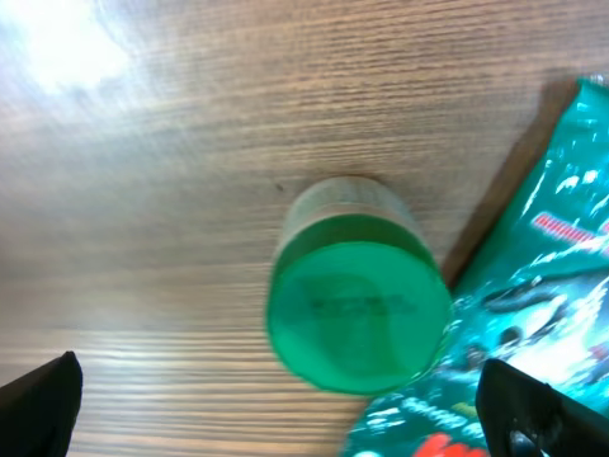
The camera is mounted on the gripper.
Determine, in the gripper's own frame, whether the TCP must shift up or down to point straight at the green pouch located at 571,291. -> Down.
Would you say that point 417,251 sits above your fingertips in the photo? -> Yes.
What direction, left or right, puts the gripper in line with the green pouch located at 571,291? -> Right.
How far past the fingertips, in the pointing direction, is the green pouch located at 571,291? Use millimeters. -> Approx. 100 mm.
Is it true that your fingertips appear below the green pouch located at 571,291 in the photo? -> Yes.
